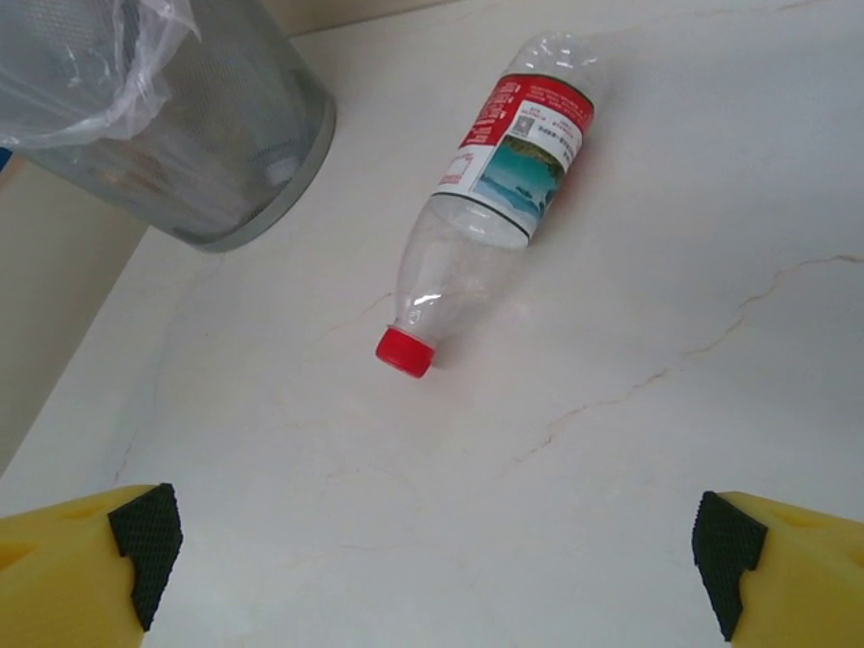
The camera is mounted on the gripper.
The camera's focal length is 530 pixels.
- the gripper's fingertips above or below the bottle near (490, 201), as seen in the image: below
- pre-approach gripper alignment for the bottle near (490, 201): right by 3 cm and up by 0 cm
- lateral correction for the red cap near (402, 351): left
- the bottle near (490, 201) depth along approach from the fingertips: 22 cm
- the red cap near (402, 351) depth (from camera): 30 cm
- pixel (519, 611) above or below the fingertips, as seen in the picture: below
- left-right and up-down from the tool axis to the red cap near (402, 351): left by 2 cm and down by 7 cm
